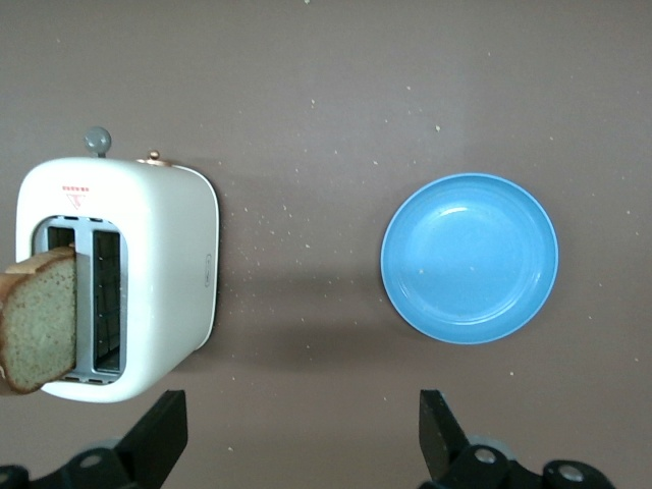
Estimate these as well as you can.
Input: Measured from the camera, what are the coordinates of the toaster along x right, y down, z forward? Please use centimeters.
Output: (-15.3, 2.3, 34.2)
